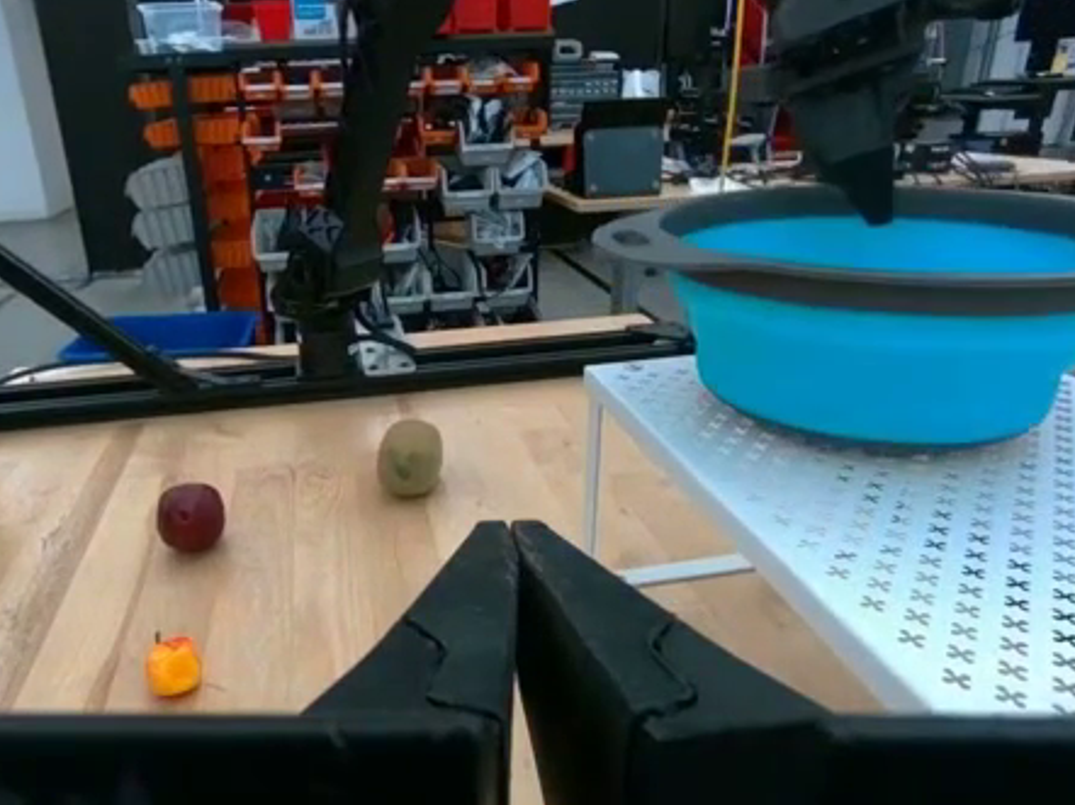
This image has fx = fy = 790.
<question>If the dark red ball were dragged vertically to the bottom of the photo, would the bottom-left quarter contain it? Return JSON.</question>
<answer>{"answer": "yes"}</answer>
<question>Which should a helper touch first if told to work through the objects from left to right in this photo, the dark red ball or the brown-green oval fruit located at (412, 441)? Return JSON.</question>
<answer>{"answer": "the dark red ball"}</answer>
